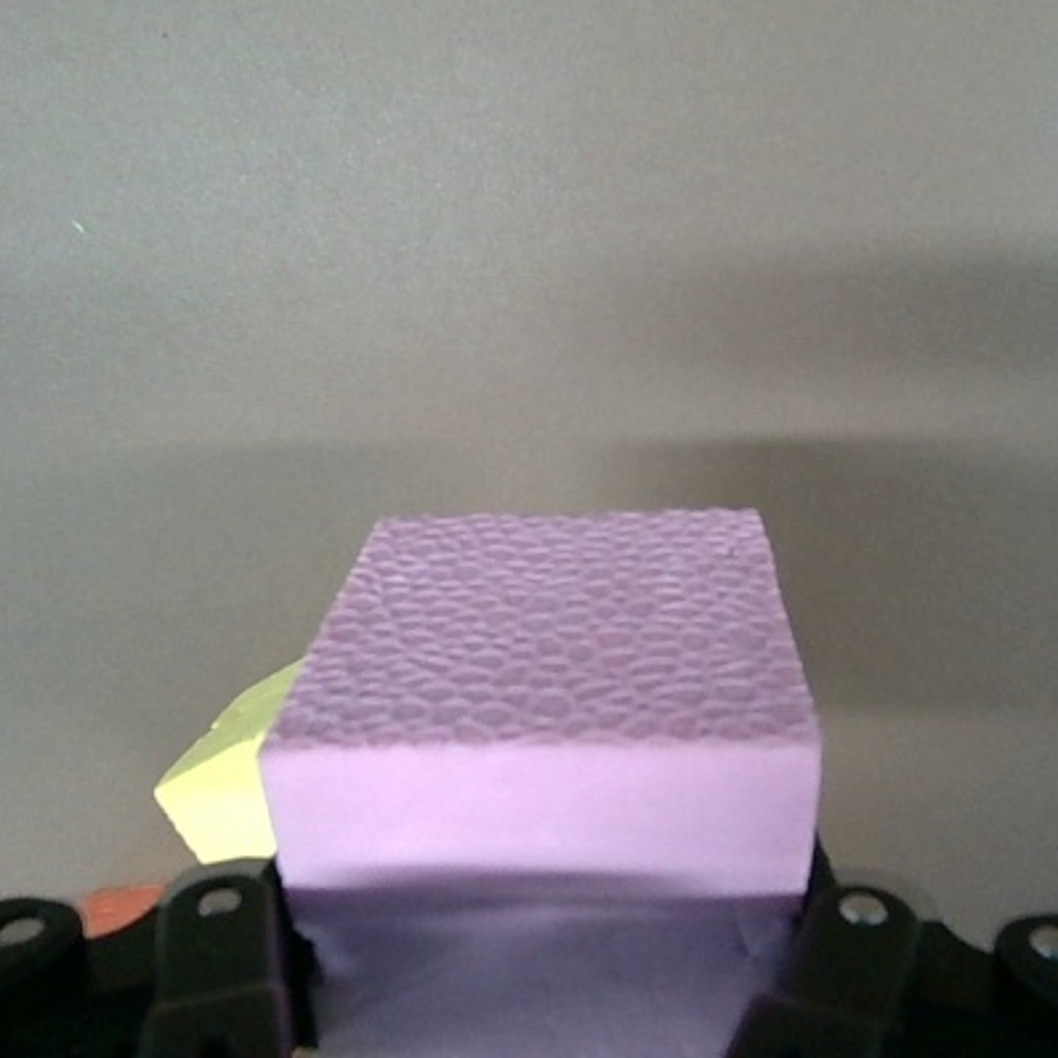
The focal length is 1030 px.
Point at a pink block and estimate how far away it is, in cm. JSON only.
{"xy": [543, 705], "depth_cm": 11.2}
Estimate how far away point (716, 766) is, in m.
0.106
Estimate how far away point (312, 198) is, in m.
0.273
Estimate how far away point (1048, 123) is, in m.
0.261
